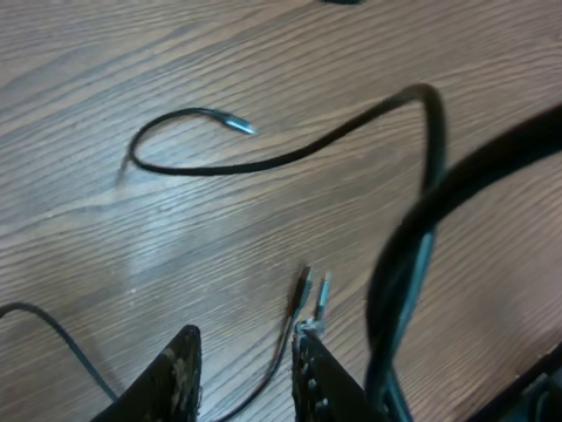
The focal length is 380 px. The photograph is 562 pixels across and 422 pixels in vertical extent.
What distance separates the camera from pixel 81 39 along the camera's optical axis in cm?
30.5

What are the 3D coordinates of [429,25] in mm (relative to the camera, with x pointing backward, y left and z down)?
(-463, -175, -220)

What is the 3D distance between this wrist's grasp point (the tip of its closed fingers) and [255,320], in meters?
0.259

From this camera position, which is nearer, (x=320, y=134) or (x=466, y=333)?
(x=320, y=134)

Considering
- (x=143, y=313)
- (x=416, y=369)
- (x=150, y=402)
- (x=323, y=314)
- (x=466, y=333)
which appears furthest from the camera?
(x=466, y=333)

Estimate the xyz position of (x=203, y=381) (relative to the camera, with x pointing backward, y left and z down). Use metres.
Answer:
(-0.321, 0.067, 0.146)

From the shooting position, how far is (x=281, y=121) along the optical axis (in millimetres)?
373

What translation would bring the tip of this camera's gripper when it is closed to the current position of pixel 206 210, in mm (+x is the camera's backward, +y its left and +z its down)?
(-240, 59, -34)

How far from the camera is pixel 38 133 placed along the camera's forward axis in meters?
0.286

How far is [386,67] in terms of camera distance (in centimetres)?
43.2

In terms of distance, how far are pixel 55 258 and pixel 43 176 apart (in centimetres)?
6.5

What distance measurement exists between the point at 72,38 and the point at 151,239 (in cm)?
18.0

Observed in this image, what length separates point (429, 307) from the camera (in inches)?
16.77

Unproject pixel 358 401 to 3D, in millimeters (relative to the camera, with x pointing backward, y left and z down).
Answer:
(-61, -12, 30)

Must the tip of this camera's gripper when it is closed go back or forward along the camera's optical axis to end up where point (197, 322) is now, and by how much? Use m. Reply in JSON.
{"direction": "forward", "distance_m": 0.229}

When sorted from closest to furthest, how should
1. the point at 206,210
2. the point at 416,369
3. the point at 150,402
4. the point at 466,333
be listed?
1. the point at 150,402
2. the point at 206,210
3. the point at 416,369
4. the point at 466,333

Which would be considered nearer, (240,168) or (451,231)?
(240,168)

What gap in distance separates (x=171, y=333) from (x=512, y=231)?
42.2cm

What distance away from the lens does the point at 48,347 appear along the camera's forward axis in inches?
10.87

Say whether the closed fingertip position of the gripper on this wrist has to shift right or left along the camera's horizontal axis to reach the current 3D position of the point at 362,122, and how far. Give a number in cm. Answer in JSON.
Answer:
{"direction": "right", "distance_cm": 9.3}

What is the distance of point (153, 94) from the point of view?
32.5cm

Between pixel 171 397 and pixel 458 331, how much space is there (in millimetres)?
447

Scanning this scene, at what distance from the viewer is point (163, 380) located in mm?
64

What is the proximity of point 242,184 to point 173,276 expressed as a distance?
103 mm

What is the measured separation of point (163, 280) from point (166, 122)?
5.39 inches

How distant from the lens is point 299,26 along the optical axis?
0.391 meters

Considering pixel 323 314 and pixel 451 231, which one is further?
pixel 451 231
